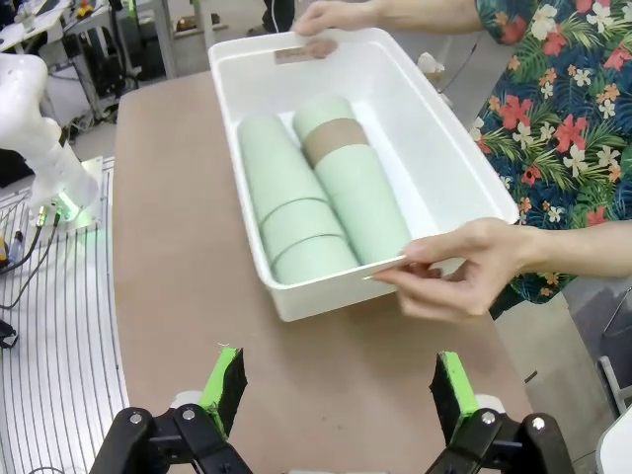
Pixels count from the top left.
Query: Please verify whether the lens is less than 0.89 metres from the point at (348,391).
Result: yes
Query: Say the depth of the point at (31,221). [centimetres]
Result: ~72.3 centimetres
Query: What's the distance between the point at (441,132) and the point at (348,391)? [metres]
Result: ~0.380 metres
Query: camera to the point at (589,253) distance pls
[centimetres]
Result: ~29.9 centimetres
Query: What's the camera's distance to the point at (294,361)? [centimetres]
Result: ~50.6 centimetres
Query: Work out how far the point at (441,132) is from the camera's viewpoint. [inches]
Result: ~16.3 inches
